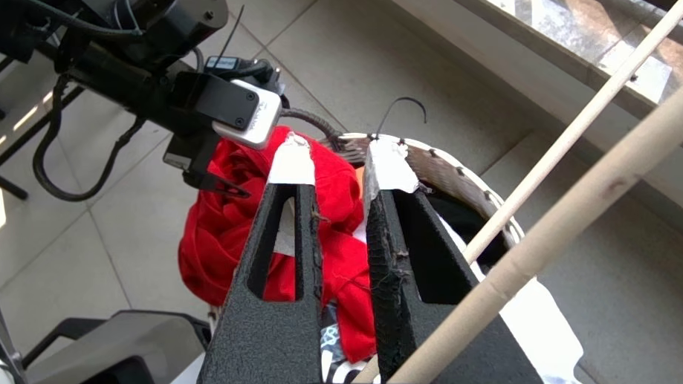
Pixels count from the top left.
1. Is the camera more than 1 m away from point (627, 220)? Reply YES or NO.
NO
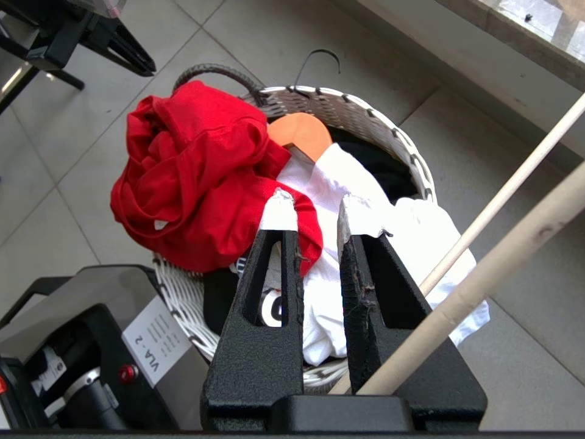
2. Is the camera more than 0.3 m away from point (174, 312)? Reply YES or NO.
YES
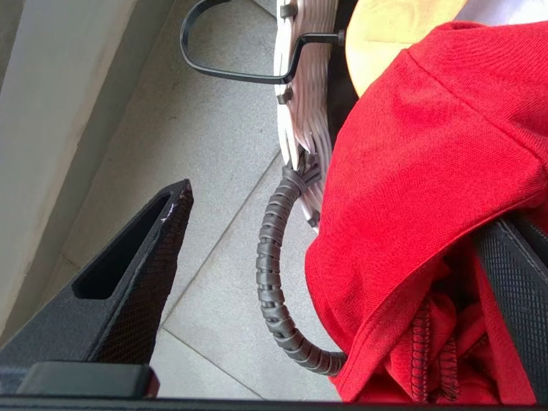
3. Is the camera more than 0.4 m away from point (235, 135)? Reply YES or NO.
YES
